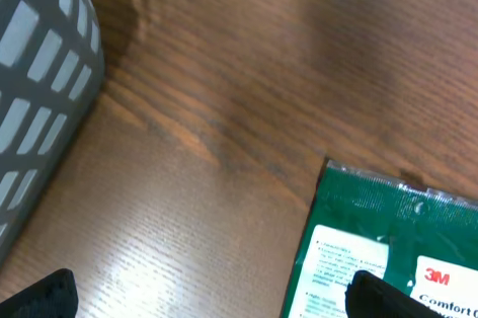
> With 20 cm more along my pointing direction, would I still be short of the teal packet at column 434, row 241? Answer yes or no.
no
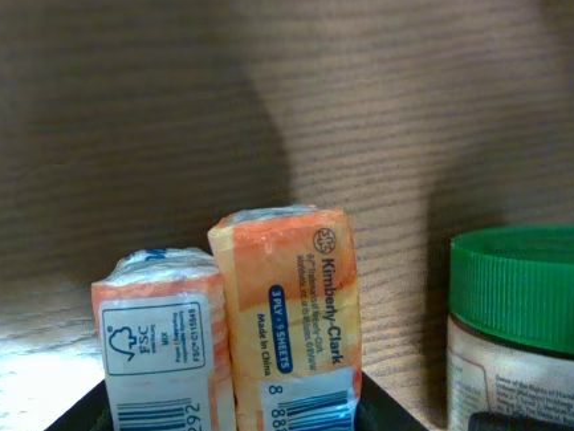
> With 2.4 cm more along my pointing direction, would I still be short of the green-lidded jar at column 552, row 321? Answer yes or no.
no
